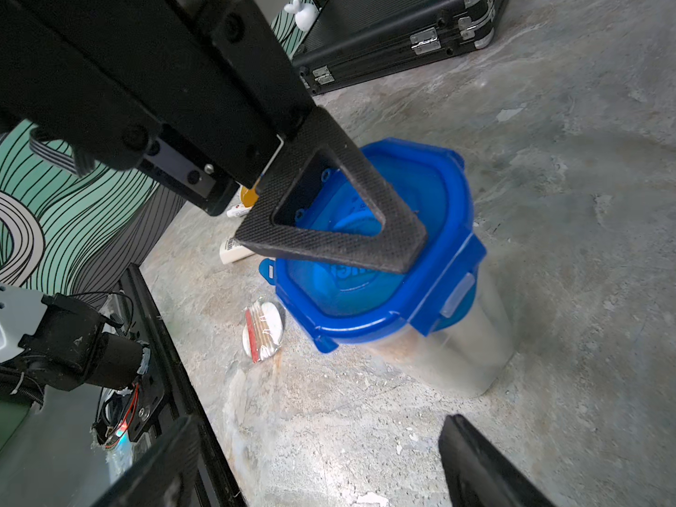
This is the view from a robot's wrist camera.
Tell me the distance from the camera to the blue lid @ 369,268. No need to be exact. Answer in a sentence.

Relative to the camera, the blue lid @ 369,268 sits at a depth of 103 millimetres.

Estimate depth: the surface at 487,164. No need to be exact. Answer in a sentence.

In this image, the depth of the surface at 487,164 is roughly 296 millimetres.

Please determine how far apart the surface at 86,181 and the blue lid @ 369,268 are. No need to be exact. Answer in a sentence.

The distance of the surface at 86,181 from the blue lid @ 369,268 is about 699 millimetres.

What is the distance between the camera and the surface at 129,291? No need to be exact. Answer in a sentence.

The range from the camera to the surface at 129,291 is 574 millimetres.

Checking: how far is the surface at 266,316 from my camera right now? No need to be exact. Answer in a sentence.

The z-distance from the camera to the surface at 266,316 is 341 millimetres.

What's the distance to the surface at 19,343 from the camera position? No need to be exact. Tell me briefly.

The surface at 19,343 sits 301 millimetres from the camera.

